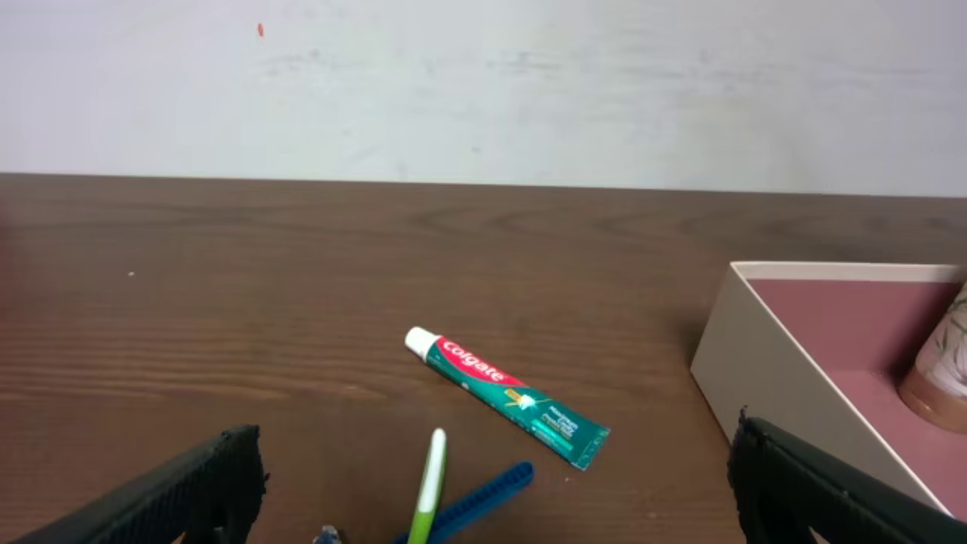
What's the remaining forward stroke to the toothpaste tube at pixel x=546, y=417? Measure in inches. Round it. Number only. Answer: 6
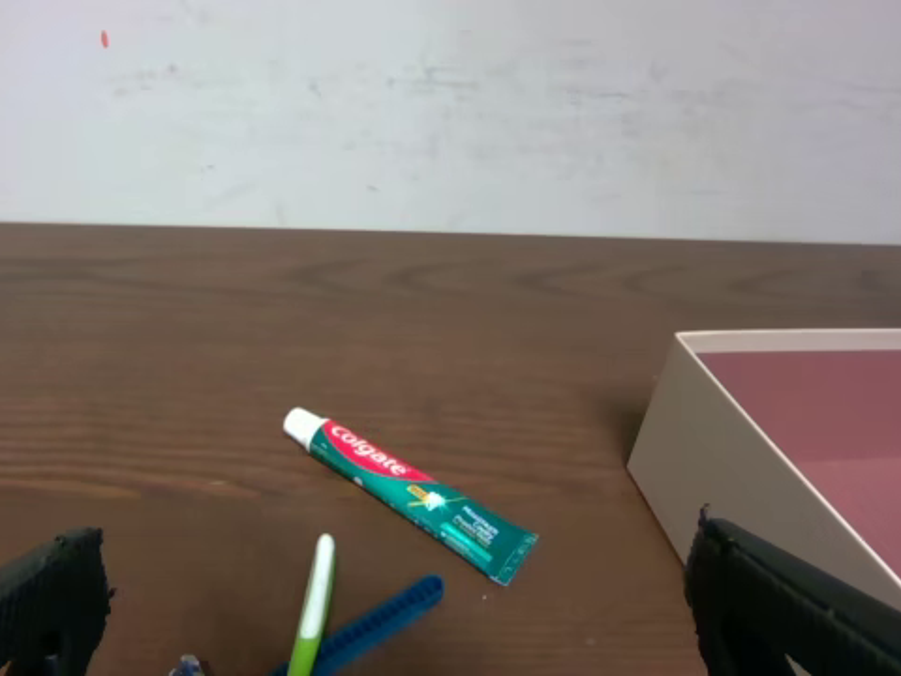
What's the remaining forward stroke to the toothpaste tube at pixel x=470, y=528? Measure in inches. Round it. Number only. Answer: 6
